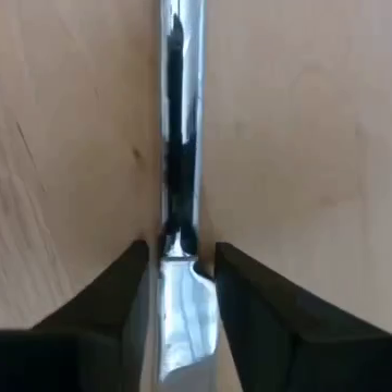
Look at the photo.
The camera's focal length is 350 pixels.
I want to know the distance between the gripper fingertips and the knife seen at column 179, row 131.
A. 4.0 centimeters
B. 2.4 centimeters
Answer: A
